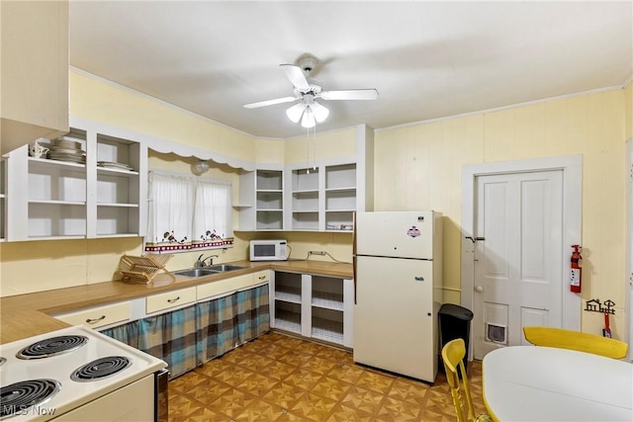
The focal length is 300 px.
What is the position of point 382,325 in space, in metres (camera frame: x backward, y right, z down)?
(-2.80, 0.62, 1.08)

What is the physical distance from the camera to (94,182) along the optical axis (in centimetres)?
232

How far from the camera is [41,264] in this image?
2.22 metres

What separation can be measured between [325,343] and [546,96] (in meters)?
3.25

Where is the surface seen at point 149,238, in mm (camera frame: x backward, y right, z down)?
(-2955, -1649, 274)

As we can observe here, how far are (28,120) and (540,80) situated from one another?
3085mm

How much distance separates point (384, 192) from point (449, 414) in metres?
2.22

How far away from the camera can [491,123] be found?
2.98 metres

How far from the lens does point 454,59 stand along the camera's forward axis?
2.09 meters

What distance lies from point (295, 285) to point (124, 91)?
9.13 feet

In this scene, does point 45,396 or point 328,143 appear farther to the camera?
point 328,143

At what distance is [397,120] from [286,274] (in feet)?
7.75

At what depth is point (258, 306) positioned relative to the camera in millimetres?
3477

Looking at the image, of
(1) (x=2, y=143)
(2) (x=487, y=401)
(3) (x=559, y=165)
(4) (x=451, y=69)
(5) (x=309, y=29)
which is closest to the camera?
(1) (x=2, y=143)

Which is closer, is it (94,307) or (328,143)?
(94,307)

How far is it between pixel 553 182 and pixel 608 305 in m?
1.11

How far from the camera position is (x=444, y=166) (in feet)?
10.5

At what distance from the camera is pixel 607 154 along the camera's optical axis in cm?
251

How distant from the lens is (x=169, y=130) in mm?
2945

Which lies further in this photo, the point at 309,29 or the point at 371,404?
the point at 371,404

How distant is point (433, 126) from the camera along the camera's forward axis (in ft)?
10.8

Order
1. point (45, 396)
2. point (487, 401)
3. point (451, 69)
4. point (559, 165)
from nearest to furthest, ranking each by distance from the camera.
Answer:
point (45, 396) < point (487, 401) < point (451, 69) < point (559, 165)

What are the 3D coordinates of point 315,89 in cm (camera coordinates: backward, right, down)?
(-211, -1, -86)
